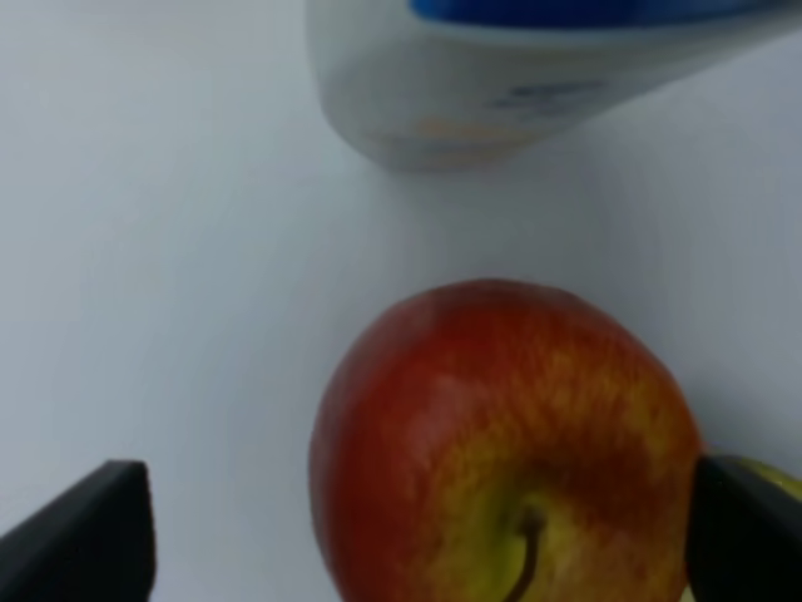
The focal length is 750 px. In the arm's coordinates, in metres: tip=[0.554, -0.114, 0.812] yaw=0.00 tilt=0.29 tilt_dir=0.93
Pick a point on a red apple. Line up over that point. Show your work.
Red apple: at (500, 440)
Where the gripper would land: (422, 484)
Error right in the picture ≈ 0.014 m
Error up in the picture ≈ 0.007 m
Picture right, in the arm's axes = (cos(yaw), sin(yaw)) = (cos(0.00), sin(0.00)) = (1.000, 0.000)
Picture up, in the arm's axes = (-sin(yaw), cos(yaw)) = (0.000, 1.000)
Move = error right × picture right + error up × picture up = 0.014 × (1.000, 0.000) + 0.007 × (0.000, 1.000) = (0.014, 0.007) m
New position = tip + move = (0.554, -0.114) + (0.014, 0.007) = (0.568, -0.107) m
Distance to move = √(0.014² + 0.007²) = 0.016 m
Lined up already (within 0.02 m)? 0.016 < 0.02, so yes
